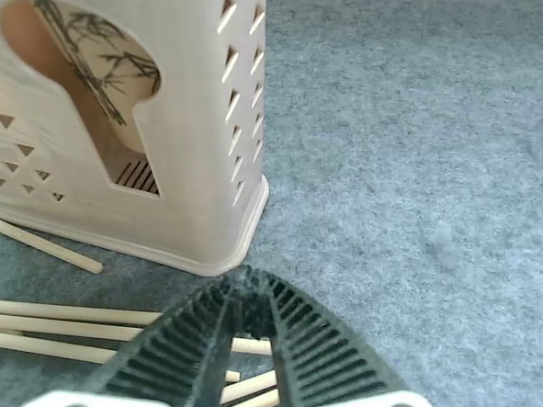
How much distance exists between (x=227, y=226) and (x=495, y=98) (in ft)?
0.734

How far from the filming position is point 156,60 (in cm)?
10.8

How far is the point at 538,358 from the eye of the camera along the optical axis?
0.181 meters

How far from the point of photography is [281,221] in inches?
8.80

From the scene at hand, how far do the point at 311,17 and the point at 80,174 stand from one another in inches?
10.29

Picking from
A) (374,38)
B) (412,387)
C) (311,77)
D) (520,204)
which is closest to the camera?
(412,387)

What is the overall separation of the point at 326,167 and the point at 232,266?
0.281 feet

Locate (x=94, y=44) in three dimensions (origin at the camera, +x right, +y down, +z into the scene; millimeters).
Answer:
(-49, -44, 115)

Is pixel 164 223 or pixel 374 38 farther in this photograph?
pixel 374 38

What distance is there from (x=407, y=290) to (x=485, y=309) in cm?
3.6

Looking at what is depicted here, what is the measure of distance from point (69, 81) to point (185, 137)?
4.0 cm

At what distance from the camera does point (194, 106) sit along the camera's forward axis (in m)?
0.123

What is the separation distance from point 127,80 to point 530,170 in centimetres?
23.7

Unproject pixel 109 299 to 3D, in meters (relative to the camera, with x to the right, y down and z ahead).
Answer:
(-0.075, 0.045, 0.196)

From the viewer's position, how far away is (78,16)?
4.17 inches

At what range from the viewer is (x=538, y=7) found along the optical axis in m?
0.371

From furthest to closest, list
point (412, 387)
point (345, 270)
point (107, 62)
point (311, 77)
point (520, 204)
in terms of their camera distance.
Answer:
point (311, 77), point (520, 204), point (345, 270), point (412, 387), point (107, 62)

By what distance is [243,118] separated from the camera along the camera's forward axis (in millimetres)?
155

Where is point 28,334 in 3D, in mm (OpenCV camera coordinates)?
(-106, 57, 184)

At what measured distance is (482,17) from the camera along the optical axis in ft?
1.172

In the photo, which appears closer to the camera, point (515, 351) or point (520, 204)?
point (515, 351)

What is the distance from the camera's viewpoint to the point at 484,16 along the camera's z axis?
14.16 inches

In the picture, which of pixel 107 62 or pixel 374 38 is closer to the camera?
pixel 107 62
